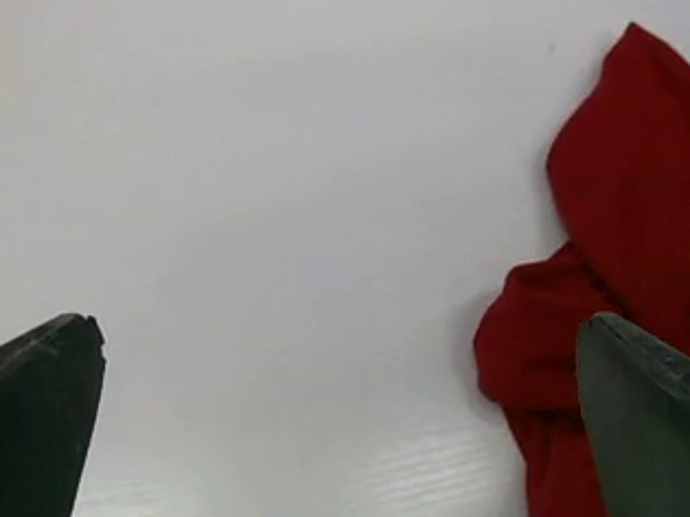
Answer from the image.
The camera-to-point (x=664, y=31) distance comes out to 21.6 inches.
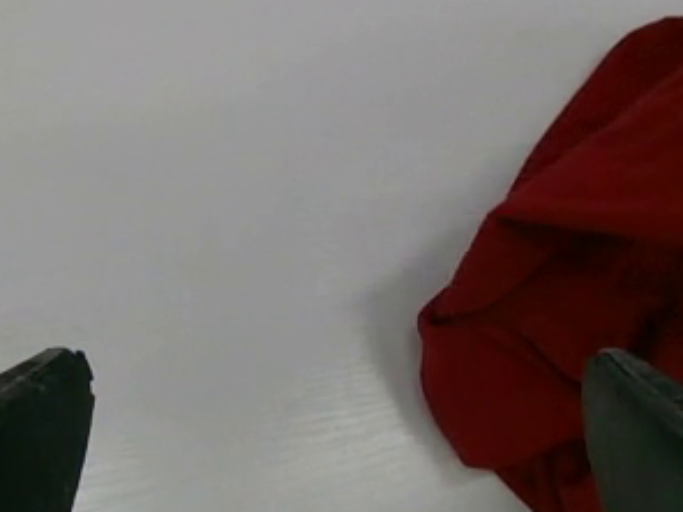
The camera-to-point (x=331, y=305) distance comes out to 15.0 inches.
